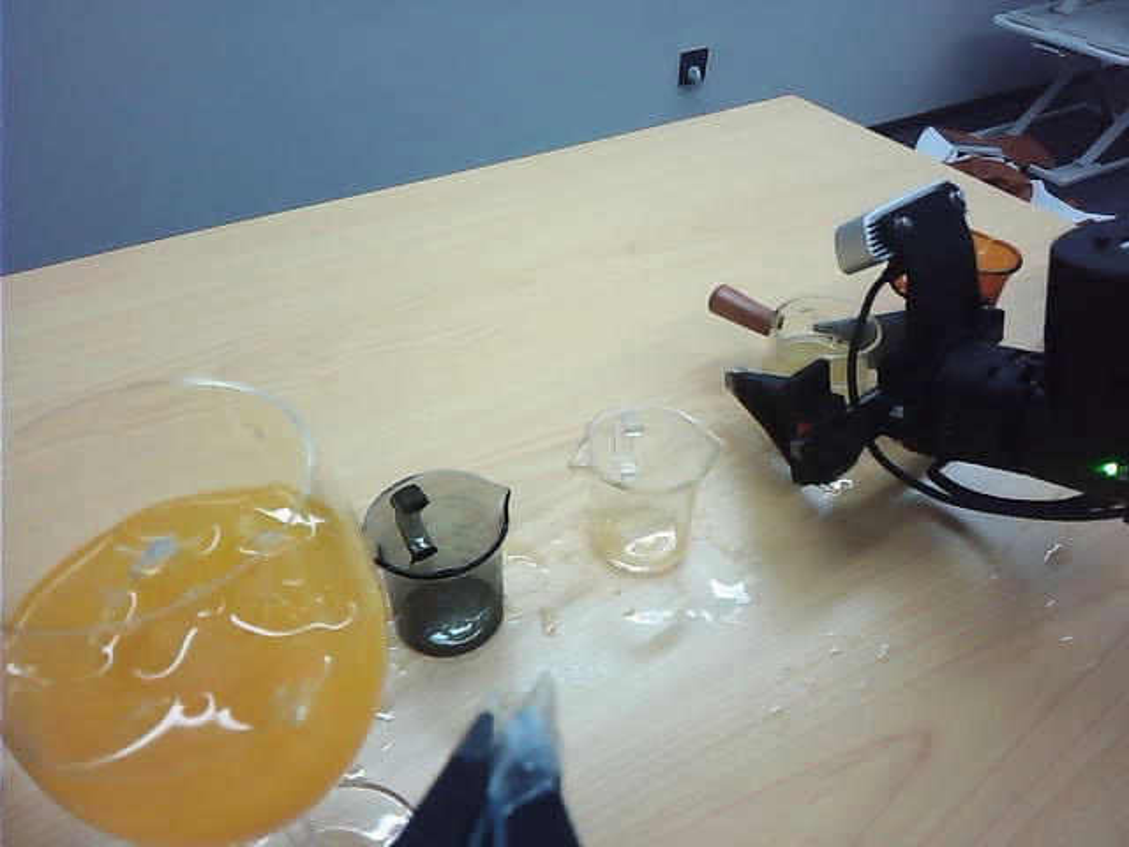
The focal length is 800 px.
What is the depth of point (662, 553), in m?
0.393
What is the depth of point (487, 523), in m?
0.338
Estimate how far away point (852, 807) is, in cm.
30.3
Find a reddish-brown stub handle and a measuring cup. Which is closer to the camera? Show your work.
Reddish-brown stub handle: pixel (731, 304), depth ≈ 48.9 cm
Measuring cup: pixel (436, 528), depth ≈ 34.2 cm
Depths: 34.2 < 48.9
Closer: measuring cup
